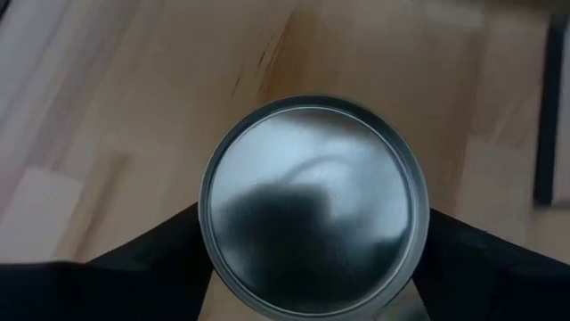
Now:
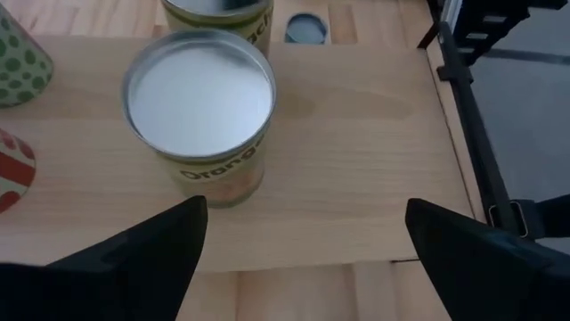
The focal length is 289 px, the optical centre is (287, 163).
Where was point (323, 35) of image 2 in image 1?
out of view
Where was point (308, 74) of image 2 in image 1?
out of view
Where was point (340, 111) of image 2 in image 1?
out of view
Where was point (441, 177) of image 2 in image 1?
out of view
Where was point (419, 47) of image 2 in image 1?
out of view
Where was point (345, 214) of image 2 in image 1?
out of view
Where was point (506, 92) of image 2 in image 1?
out of view
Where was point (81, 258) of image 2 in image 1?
on the gripper
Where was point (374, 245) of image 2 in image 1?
out of view
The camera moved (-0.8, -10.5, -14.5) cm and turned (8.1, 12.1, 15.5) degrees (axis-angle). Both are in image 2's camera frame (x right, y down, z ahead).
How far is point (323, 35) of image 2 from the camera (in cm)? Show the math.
Same point in image 1: out of view, so can't triangulate
Depth ≈ 43.7 cm
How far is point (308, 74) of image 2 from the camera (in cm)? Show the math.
Same point in image 1: out of view, so can't triangulate
Depth ≈ 26.0 cm
